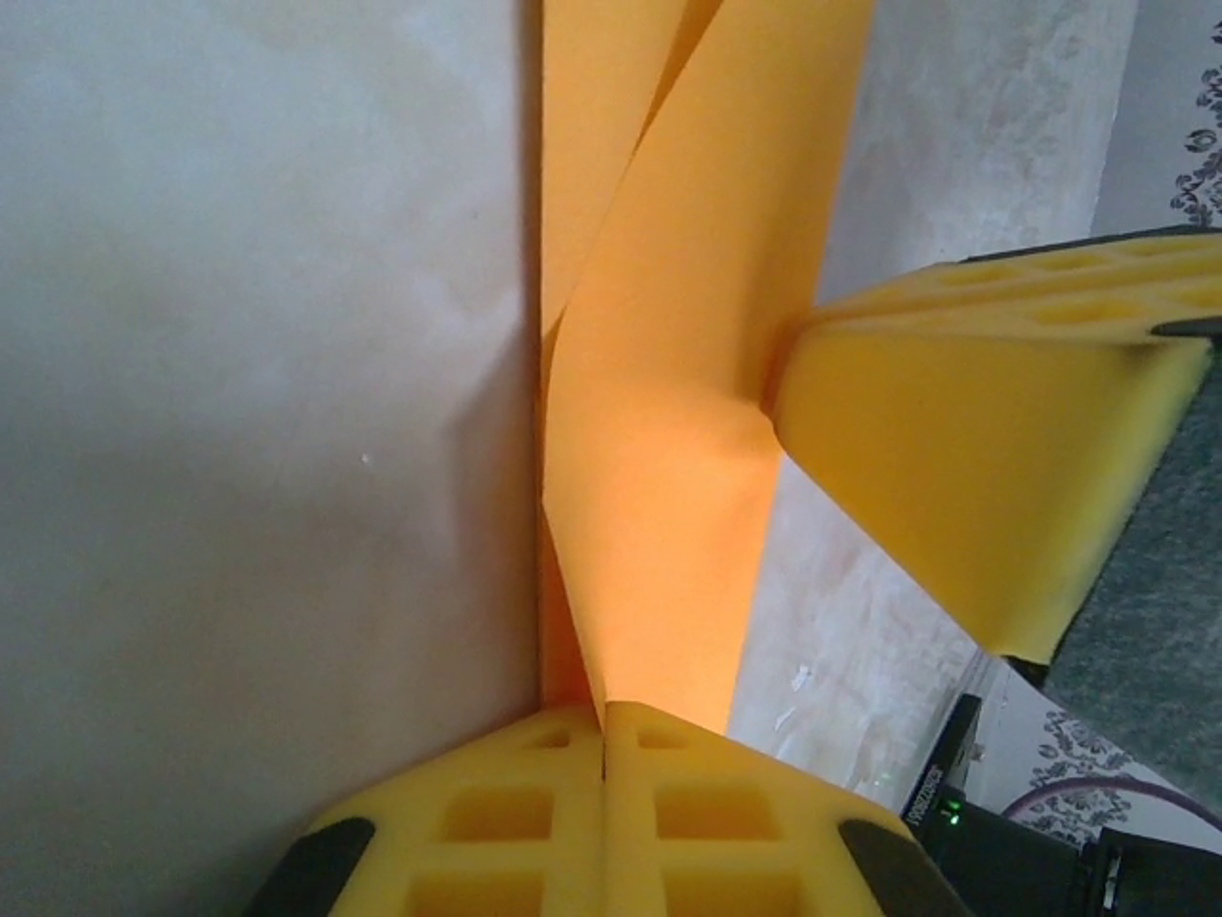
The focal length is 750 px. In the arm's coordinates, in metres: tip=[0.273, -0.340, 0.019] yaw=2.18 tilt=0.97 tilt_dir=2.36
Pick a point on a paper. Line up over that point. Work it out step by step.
Paper: pixel (669, 440)
Where the gripper would land: (568, 722)
Error right in the picture: about 0.014 m
Error up in the picture: about 0.036 m
Picture right, in the arm's axes = (cos(yaw), sin(yaw)) = (cos(2.18), sin(2.18)) = (-0.572, 0.820)
Picture up, in the arm's axes = (-sin(yaw), cos(yaw)) = (-0.820, -0.572)
Move = error right * picture right + error up * picture up = 0.014 * (-0.572, 0.820) + 0.036 * (-0.820, -0.572) = (-0.038, -0.009) m
Goal = tip + move = (0.273, -0.340) + (-0.038, -0.009) = (0.235, -0.349) m
Distance to move = sqrt((-0.038)^2 + (-0.009)^2) = 0.039 m
Lined up to begin with (within 0.02 m)? 0.039 >= 0.02, so no
